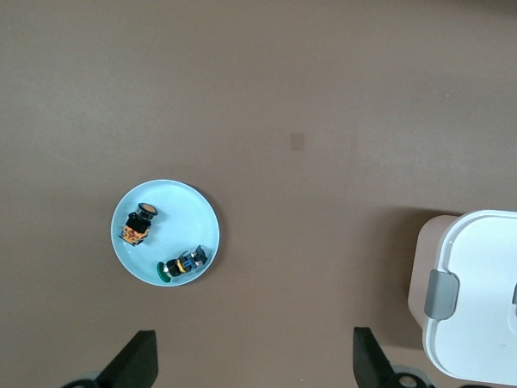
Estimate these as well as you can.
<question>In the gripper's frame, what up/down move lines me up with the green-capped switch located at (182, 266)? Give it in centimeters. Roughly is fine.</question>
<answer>In the tool frame, the vertical correction needed to align with the green-capped switch located at (182, 266) is 6 cm down.</answer>
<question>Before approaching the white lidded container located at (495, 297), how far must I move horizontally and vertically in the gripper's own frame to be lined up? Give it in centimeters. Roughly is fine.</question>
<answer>Move the gripper 30 cm to the right and 8 cm down.</answer>
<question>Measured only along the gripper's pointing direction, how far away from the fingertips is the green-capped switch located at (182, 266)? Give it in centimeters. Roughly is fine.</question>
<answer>38 cm more.</answer>
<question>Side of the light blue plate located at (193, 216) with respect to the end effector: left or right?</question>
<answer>Left, that's it.</answer>
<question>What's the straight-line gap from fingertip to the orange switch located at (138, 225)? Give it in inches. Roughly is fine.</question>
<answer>Close to 18 in.</answer>
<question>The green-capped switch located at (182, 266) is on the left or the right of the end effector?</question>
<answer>Easy: left.</answer>
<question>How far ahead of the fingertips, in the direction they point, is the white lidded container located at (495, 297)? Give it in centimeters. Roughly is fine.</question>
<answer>27 cm from the fingertips.</answer>
